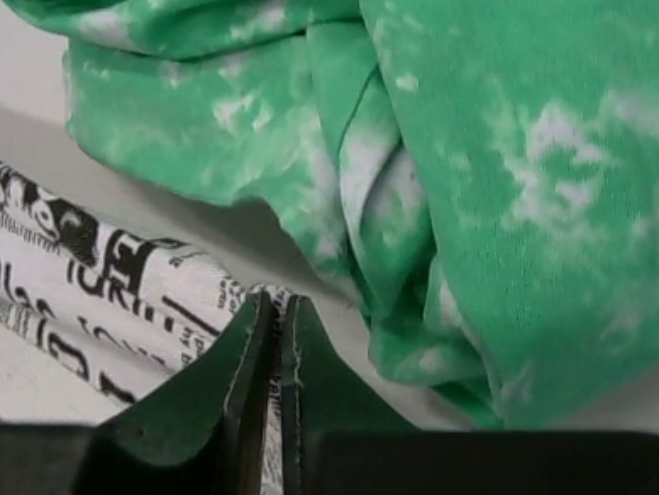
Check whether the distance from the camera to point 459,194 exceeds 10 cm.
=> Yep.
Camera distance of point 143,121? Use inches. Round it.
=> I'd estimate 12 in.
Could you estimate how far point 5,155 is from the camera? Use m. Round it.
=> About 0.49 m.
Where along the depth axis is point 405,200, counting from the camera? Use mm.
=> The depth is 217 mm.
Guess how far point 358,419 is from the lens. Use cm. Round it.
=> It's roughly 8 cm from the lens.
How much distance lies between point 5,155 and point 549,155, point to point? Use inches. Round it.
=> It's about 17 in.
